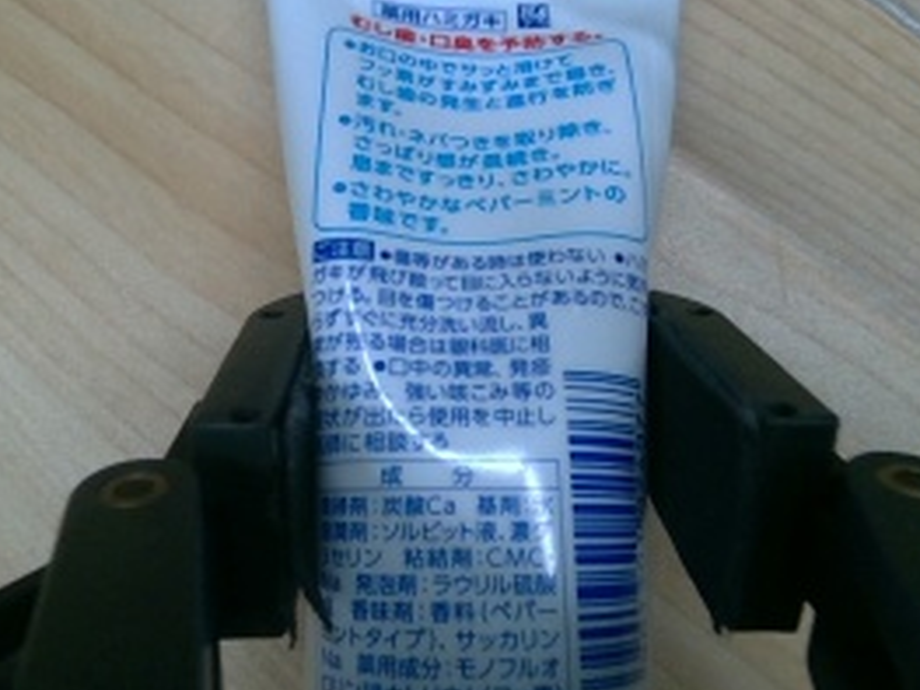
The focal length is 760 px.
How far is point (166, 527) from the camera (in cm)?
6.2
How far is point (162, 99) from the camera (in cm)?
11.7
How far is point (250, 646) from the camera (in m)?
0.089
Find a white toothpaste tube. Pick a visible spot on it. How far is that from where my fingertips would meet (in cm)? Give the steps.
Where the fingertips would meet: at (478, 341), depth ~ 11.2 cm
White toothpaste tube: at (477, 47), depth ~ 8.8 cm
Ahead = object depth - fingertip depth = 8.8 - 11.2 = -2.4 cm
Right of the fingertips ~ -0.2 cm
Down from the fingertips ~ -3.5 cm
Total distance = sqrt(ahead**2 + right**2 + down**2) = sqrt((-2.4)**2 + (-0.2)**2 + (-3.5)**2) = 4.2 cm
